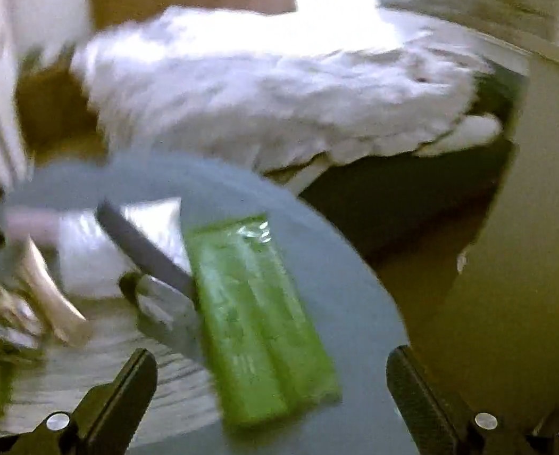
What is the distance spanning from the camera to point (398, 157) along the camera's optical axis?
0.730 meters

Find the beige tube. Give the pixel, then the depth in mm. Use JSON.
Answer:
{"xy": [51, 286], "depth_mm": 191}

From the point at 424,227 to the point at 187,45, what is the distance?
1.495 m

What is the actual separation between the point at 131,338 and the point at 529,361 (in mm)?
658

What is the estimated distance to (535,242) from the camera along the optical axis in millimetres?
419

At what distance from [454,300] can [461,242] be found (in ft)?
1.676

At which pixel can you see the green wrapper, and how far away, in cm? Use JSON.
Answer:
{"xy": [261, 318], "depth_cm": 18.8}

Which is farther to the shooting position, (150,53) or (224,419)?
(150,53)

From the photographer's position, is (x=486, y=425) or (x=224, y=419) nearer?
(x=486, y=425)

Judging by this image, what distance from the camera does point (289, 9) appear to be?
2.288 metres

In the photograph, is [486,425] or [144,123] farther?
[144,123]

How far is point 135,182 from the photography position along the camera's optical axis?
318 millimetres

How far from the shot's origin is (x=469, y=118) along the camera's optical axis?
88.1cm

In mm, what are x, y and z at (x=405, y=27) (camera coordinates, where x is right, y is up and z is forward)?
(752, 1221, 1617)

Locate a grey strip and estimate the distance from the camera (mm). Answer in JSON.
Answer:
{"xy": [149, 249], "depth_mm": 210}

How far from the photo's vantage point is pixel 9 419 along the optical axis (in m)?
0.131

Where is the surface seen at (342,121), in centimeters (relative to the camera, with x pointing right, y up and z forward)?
(13.3, 22.5, 66.4)

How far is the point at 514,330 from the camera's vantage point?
486mm

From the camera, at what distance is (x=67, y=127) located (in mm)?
1680

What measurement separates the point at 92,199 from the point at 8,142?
1.504 metres
